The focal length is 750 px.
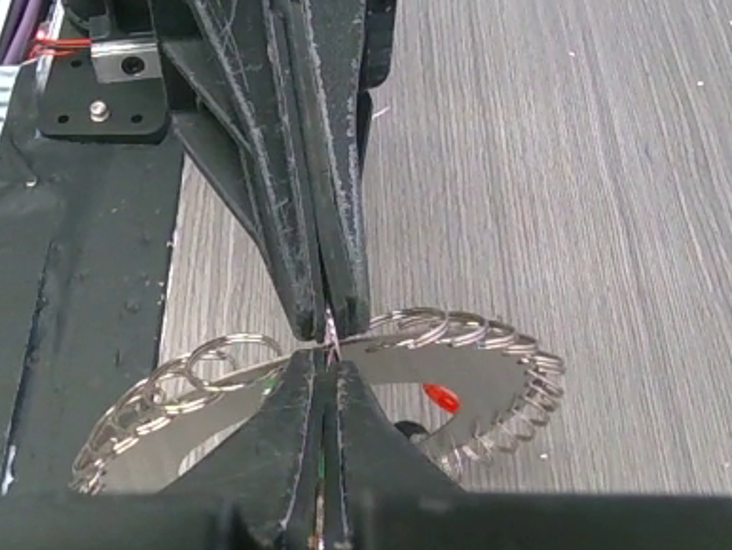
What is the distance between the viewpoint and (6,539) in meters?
0.03

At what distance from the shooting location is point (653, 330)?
13.74 inches

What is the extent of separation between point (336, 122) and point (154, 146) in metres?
0.27

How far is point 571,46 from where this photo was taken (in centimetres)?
43.3

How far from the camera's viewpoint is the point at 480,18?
0.44 meters

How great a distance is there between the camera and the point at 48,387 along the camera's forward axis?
1.076 ft

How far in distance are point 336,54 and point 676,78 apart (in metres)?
0.34

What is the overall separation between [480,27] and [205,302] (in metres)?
0.23

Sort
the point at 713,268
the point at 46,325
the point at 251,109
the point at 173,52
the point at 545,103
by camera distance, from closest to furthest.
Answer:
the point at 251,109 < the point at 173,52 < the point at 46,325 < the point at 713,268 < the point at 545,103

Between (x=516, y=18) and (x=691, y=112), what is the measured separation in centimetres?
11.3

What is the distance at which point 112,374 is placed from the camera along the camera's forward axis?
332 millimetres

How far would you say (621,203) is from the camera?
1.254 ft

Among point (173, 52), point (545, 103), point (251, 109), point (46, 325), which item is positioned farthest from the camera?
point (545, 103)

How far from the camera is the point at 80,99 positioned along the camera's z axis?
399 millimetres

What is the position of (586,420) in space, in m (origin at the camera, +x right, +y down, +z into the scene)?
(0.096, 0.064, 0.327)

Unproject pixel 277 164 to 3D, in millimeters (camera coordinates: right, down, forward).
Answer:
(-17, -21, 144)

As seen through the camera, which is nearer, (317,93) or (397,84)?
(317,93)

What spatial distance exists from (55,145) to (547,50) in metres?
0.28

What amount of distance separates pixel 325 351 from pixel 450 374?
39 mm

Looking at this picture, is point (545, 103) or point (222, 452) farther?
point (545, 103)

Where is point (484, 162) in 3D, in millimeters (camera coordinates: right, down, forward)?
(62, -59, 392)

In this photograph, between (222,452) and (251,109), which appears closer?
(222,452)

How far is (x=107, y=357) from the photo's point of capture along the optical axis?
1.102 feet
